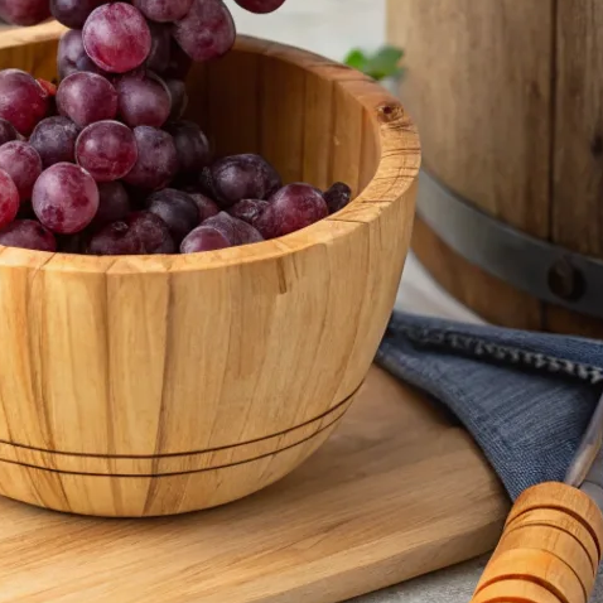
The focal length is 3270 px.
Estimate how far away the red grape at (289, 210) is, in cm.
111.1
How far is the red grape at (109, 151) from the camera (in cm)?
110.3
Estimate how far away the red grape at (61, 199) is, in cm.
108.9
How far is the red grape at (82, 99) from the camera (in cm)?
111.5
